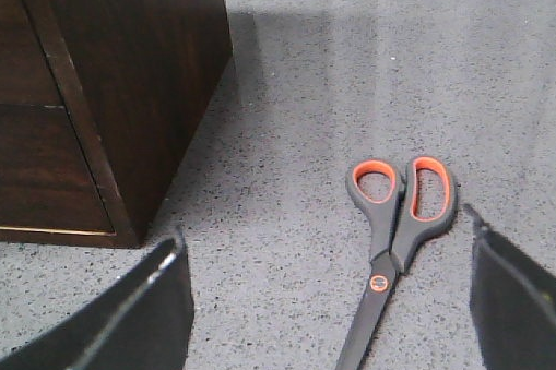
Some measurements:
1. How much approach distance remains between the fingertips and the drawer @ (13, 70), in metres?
0.160
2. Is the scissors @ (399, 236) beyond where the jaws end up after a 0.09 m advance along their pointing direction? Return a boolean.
True
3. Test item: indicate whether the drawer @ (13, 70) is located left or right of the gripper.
left
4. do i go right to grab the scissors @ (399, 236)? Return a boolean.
True
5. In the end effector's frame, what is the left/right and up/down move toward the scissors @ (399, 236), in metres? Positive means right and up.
[0.045, -0.113]
